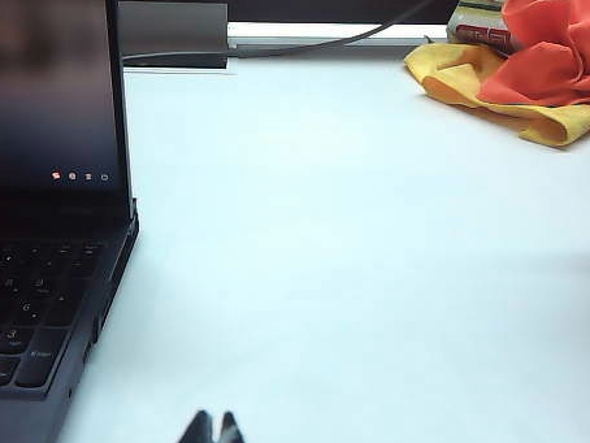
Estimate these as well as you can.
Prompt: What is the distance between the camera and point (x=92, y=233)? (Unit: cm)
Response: 35.7

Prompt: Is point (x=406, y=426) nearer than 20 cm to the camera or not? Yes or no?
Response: no

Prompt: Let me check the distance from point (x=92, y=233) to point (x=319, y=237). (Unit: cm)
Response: 14.5

